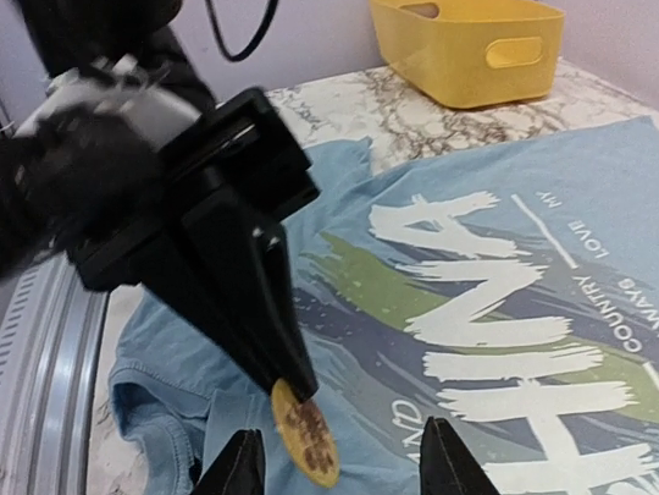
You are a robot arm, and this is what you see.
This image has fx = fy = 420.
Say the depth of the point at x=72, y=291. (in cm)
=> 33.9 centimetres
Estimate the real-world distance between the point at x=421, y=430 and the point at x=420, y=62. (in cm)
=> 44.5 centimetres
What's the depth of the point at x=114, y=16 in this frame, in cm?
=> 12.6 centimetres
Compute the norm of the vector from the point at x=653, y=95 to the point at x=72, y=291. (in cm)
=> 79.2 centimetres
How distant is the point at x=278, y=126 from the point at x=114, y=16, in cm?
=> 7.7 centimetres
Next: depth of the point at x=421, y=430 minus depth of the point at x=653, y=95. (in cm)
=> -27.1 centimetres
